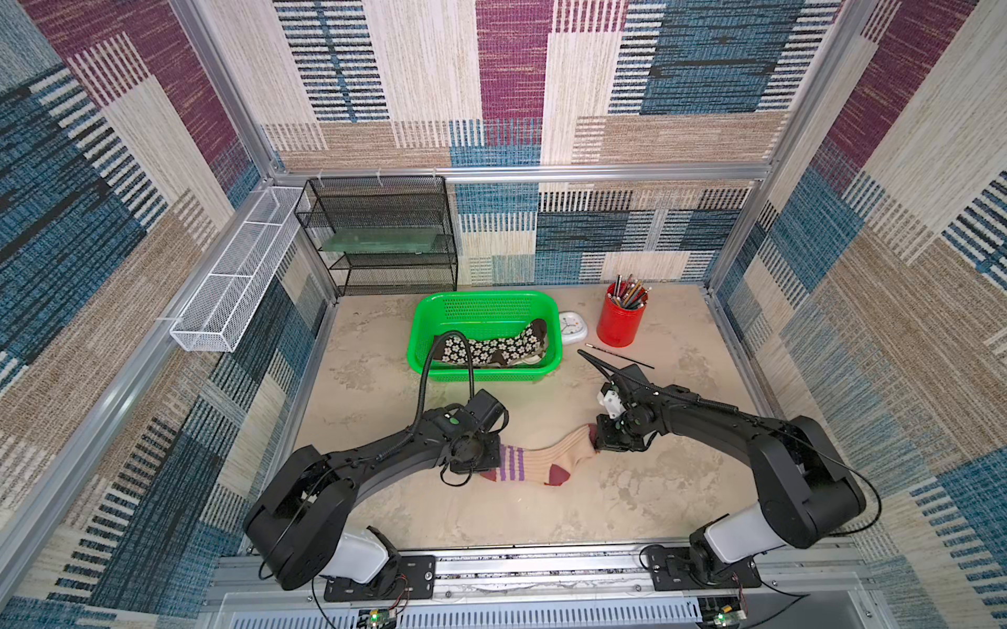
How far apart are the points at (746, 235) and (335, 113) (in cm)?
107.2
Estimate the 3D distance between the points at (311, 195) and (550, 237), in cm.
61.9
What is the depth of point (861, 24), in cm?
72.7
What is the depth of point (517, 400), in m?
1.025
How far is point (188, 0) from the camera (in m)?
0.684
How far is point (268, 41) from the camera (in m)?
0.748
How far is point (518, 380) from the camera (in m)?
1.050
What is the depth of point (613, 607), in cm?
72.0
